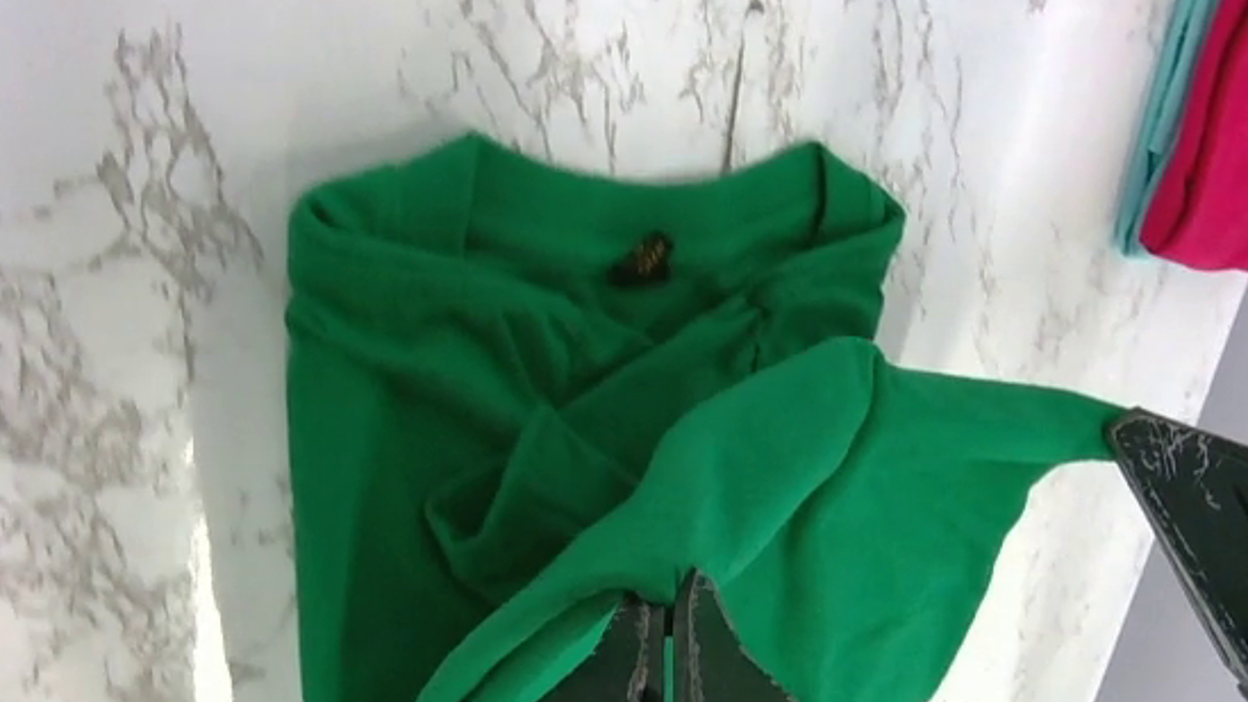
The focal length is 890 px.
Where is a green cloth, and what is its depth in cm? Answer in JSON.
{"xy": [537, 437], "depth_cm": 23.7}
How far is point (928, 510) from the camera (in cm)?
26.2
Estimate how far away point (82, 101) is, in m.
0.164
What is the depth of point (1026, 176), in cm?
38.2
